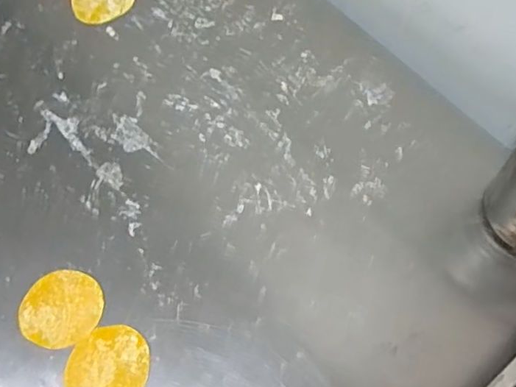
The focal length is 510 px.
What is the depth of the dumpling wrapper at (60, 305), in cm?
54.1
